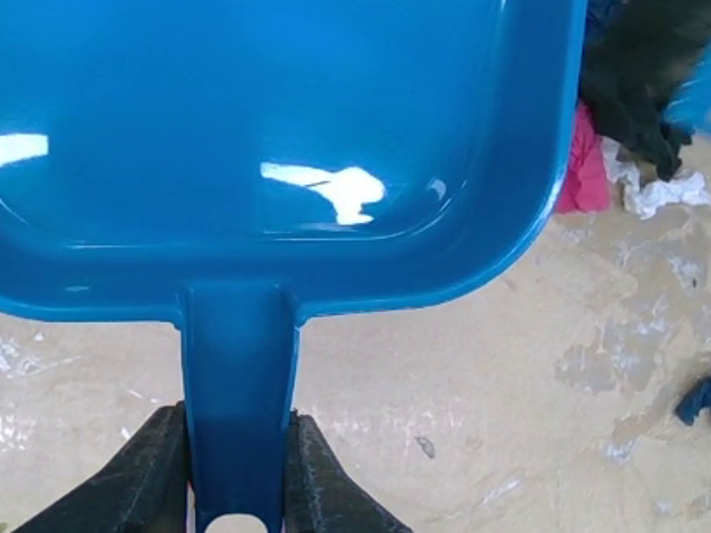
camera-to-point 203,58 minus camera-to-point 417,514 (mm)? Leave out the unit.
-244
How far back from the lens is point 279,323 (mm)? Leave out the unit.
131
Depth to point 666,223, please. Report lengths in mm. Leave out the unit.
406
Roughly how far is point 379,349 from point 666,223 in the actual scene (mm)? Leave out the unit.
167
